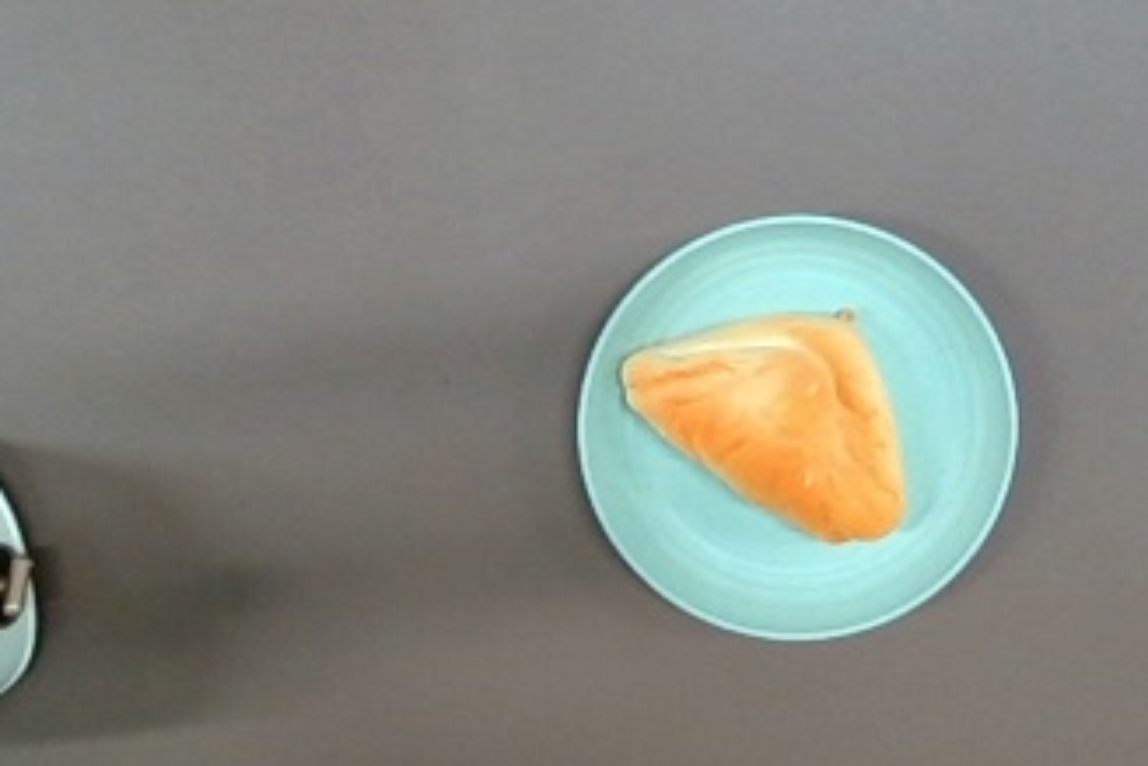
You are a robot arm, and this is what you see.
width of the plate @ (726, 561) in scene - 20 centimeters
